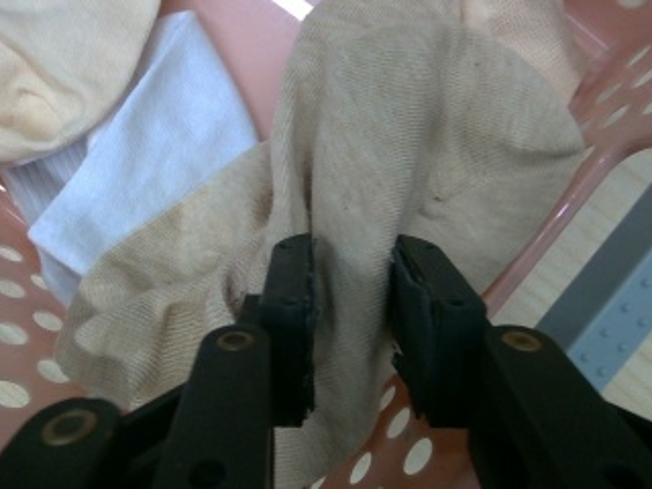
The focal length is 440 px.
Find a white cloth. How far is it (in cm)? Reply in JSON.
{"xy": [178, 131], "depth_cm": 14.7}
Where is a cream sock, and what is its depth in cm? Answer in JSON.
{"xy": [21, 64], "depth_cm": 14.2}
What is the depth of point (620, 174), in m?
0.165
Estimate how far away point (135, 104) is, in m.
0.140
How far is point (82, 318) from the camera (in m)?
0.104
